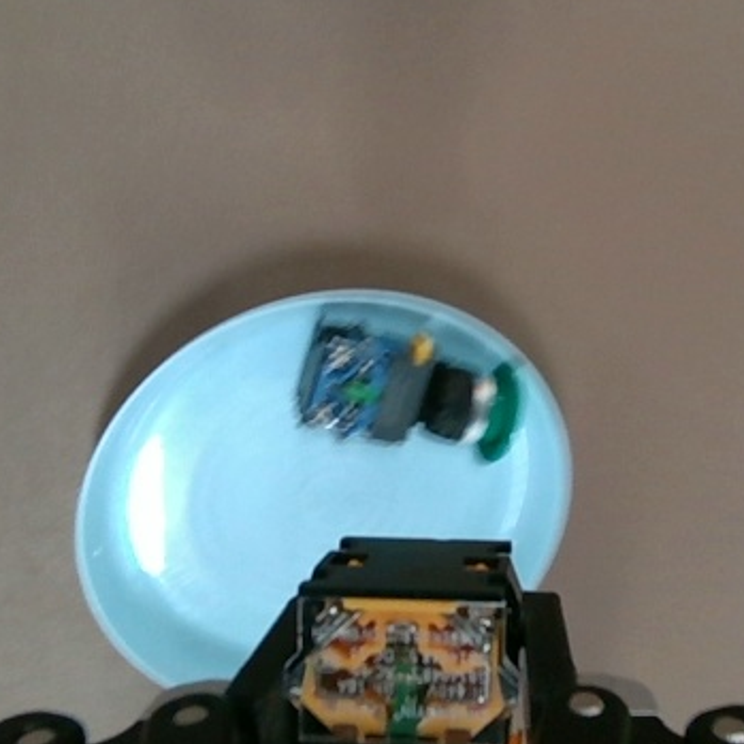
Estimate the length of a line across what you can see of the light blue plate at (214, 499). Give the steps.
Actual size ≈ 17.9 cm
Opposite edges: (78, 541), (552, 400)
Apparent size = √((552 − 78)² + (541 − 400)²) = 495 px
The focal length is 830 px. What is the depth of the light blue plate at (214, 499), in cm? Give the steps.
Depth = focal length × actual size / apparent size = 830 × 17.9 / 495 = 30.0 cm
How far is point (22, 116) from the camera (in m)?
0.254
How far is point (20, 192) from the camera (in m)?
0.260
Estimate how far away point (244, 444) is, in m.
0.308
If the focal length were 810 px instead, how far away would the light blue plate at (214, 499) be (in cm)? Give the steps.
Depth = focal length × actual size / apparent size = 810 × 17.9 / 495 = 29.3 cm
